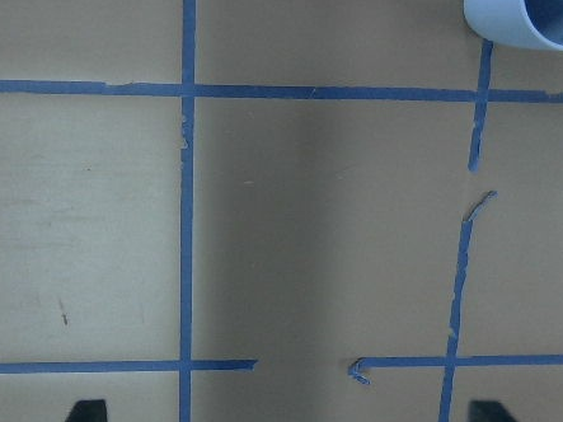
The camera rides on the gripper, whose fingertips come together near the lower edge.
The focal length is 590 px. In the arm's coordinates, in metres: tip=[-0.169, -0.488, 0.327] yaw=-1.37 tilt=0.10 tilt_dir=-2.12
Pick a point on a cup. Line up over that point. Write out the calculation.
Cup: at (543, 13)
Going straight down, the gripper lands at: (224, 199)
Error right in the image ≈ 0.249 m
Error up in the image ≈ 0.141 m
Image right, in the arm's axes = (cos(yaw), sin(yaw)) = (cos(-1.37), sin(-1.37)) = (0.199, -0.980)
Image up, in the arm's axes = (-sin(yaw), cos(yaw)) = (0.980, 0.199)
Move = error right * image right + error up * image up = 0.249 * (0.199, -0.980) + 0.141 * (0.980, 0.199) = (0.188, -0.216) m
Target = tip + move = (-0.169, -0.488) + (0.188, -0.216) = (0.019, -0.704) m
Distance to move = sqrt(0.188^2 + (-0.216)^2) = 0.286 m
Already lined up (within 0.02 m)? 0.286 >= 0.02, so no
